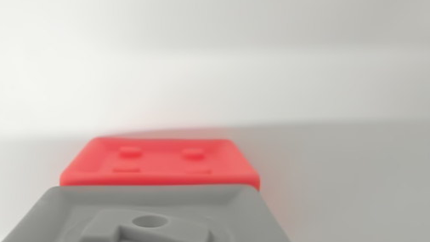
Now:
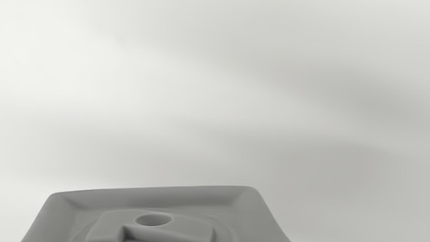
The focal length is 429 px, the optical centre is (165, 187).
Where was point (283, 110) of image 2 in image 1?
out of view
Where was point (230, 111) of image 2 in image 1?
out of view
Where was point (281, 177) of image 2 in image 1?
out of view
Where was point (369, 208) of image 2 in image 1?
out of view
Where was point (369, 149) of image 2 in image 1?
out of view
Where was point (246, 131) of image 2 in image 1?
out of view
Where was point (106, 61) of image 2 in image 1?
out of view
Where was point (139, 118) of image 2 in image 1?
out of view
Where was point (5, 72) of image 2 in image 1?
out of view
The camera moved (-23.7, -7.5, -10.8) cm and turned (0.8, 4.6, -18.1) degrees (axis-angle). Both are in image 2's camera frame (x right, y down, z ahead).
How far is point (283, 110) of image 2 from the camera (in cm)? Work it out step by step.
In image 1: out of view, so can't triangulate
Depth ≈ 24.2 cm
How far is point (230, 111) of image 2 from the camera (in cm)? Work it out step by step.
In image 1: out of view, so can't triangulate
Depth ≈ 24.2 cm
